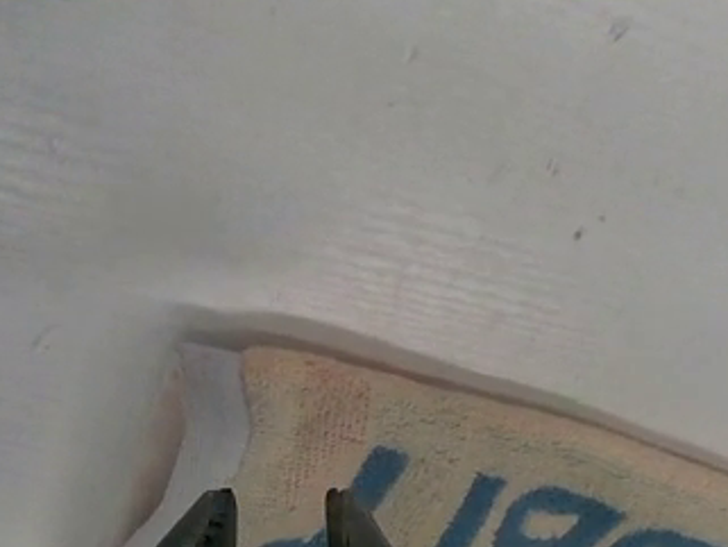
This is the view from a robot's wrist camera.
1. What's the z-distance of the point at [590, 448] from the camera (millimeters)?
The point at [590, 448] sits about 222 mm away.
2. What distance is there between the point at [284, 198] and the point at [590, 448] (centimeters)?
The distance is about 10.0 cm.
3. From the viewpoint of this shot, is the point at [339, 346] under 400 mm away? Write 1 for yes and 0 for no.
1
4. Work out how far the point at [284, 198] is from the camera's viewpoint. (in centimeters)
19.3 cm.
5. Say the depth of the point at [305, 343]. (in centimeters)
Depth: 20.6 cm.
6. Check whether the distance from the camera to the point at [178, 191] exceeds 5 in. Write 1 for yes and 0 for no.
1
